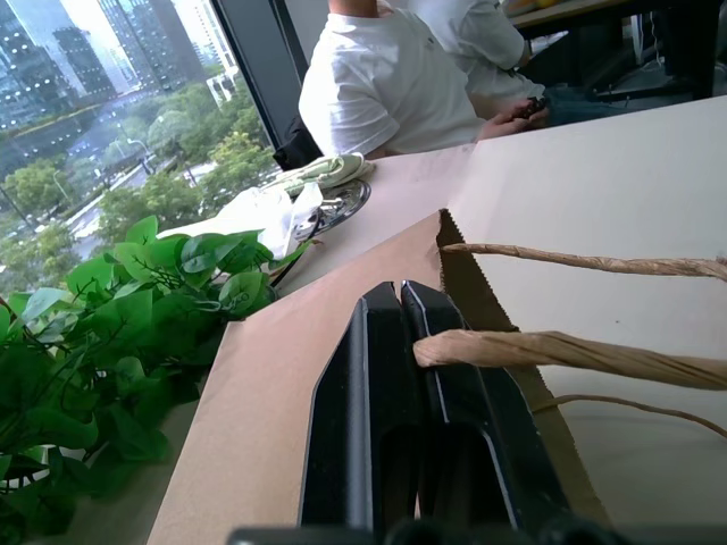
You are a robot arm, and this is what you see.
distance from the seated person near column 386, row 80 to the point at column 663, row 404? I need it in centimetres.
82.5
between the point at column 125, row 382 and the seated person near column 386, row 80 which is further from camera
seated person near column 386, row 80
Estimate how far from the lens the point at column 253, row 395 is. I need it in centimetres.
18.5
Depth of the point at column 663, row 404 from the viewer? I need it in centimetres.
23.8
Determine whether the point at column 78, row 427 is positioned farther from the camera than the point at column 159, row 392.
No
